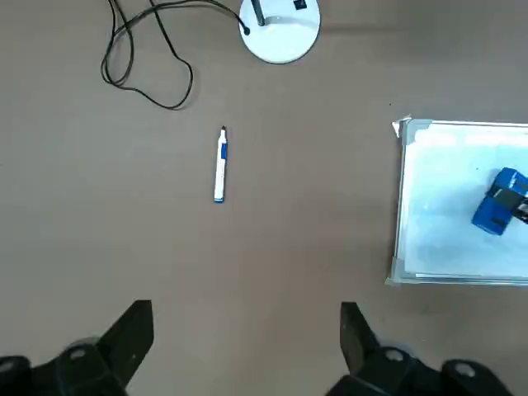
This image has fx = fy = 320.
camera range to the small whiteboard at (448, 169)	0.571 meters
